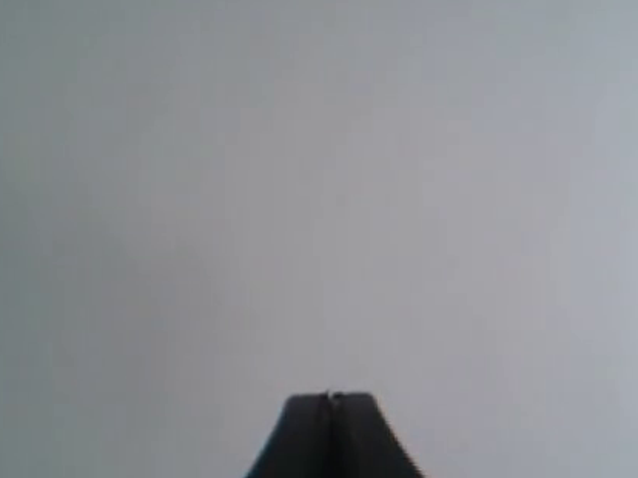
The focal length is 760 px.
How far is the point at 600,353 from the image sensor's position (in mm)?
416

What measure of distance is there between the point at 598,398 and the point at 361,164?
182mm

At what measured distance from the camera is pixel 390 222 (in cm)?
41.4

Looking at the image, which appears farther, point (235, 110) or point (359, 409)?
point (235, 110)

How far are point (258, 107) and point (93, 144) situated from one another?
0.090 metres

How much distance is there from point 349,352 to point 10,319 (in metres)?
0.178

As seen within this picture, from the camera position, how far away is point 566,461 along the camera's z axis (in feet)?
1.347

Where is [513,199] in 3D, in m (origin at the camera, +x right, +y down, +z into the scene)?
(0.108, -0.022, 0.420)

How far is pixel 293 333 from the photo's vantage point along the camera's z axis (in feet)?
1.332

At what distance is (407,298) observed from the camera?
0.411 metres

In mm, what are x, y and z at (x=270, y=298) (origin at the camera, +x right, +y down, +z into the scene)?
(-26, 32, 406)

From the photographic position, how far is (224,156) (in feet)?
1.339

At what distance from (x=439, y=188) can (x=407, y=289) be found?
58 millimetres

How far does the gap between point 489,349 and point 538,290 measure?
42 mm

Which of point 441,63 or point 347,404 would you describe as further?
point 441,63

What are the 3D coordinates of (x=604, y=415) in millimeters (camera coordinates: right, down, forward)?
(156, 96, 414)

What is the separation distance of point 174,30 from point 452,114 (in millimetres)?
158

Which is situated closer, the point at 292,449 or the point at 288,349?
the point at 292,449

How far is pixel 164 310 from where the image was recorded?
1.318 feet

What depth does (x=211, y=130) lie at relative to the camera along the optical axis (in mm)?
408

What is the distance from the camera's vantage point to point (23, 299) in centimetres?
39.8
